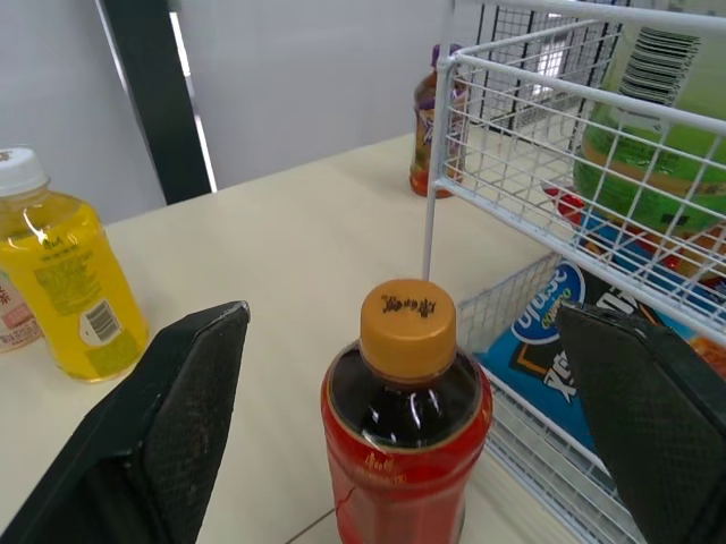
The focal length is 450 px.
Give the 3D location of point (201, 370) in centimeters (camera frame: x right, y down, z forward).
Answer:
(-2.8, 1.6, 7.4)

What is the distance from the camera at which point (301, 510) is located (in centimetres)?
24.5

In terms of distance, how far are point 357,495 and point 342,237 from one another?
0.318 m

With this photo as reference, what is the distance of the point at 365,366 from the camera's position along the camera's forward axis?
0.156m

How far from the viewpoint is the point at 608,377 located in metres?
0.081

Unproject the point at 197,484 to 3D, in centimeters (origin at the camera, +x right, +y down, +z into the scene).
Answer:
(-2.7, 3.4, 7.1)

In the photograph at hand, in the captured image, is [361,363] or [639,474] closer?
[639,474]

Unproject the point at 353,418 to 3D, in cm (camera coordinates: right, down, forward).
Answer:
(-0.5, 4.9, 14.9)

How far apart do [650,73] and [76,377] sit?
1.211 feet

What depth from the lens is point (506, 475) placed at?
0.256 meters

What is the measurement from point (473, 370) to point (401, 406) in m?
0.033

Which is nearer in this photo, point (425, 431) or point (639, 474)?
point (639, 474)

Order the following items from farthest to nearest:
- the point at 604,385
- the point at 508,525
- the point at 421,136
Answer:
the point at 421,136
the point at 508,525
the point at 604,385

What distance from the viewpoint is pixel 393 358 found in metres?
0.136

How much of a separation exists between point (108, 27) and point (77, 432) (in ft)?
2.287

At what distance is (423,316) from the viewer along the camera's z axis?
137 millimetres

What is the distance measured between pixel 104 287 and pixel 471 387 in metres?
0.249

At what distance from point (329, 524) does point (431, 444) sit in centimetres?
13.3

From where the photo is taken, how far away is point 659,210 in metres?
0.173

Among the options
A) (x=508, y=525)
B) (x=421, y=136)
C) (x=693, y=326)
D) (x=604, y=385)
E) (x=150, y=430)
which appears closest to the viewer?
(x=150, y=430)

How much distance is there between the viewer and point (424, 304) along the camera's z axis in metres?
0.140

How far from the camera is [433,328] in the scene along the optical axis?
5.25 inches

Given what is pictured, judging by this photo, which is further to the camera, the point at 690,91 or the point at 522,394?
the point at 522,394
